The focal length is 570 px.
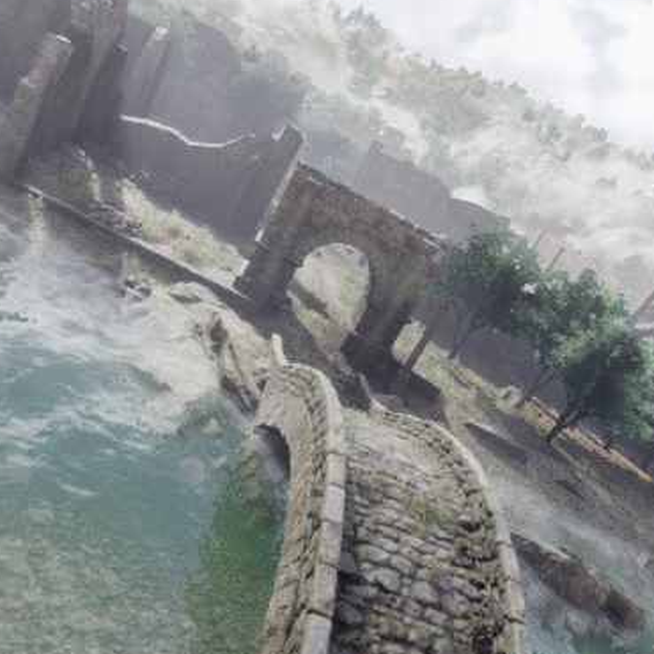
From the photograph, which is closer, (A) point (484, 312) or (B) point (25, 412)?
(B) point (25, 412)

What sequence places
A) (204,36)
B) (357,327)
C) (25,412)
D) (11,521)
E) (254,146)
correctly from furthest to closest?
1. (204,36)
2. (254,146)
3. (357,327)
4. (25,412)
5. (11,521)

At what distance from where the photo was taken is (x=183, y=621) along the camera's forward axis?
11412mm

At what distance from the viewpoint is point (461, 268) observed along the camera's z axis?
35.0m

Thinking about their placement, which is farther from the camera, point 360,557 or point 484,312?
point 484,312

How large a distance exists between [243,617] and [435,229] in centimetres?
6690

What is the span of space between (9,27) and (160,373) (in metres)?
23.9

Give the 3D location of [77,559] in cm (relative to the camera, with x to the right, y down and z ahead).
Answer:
(-505, 471, 1150)

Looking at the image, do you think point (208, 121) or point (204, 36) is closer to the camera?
point (208, 121)

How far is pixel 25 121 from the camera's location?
21.9 meters

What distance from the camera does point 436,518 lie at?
1137cm

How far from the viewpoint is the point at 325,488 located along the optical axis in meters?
9.62

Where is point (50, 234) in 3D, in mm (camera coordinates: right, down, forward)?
(-10367, -3450, 21679)

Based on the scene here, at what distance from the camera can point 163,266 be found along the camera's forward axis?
23755 millimetres

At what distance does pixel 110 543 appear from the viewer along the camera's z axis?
12338 mm

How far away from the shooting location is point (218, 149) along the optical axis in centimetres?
3348

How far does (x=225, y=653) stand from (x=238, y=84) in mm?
61193

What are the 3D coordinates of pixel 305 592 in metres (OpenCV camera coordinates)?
(-0.31, 4.06, 8.56)

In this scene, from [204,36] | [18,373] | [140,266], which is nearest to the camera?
[18,373]

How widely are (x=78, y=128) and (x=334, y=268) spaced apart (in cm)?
1977

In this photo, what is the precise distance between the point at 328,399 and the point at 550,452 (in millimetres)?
24180

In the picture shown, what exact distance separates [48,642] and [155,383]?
29.5 feet

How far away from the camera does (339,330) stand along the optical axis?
91.7 ft
